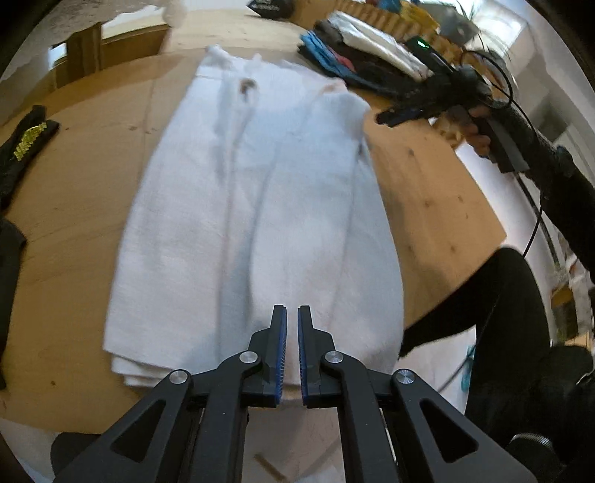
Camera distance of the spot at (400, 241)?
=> approximately 23.2 cm
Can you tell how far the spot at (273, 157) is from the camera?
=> approximately 19.5 cm
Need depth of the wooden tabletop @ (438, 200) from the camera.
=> approximately 29.6 cm
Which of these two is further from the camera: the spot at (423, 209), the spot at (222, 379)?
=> the spot at (423, 209)
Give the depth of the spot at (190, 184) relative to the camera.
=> approximately 16.0 cm
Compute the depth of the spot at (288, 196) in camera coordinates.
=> approximately 17.4 cm
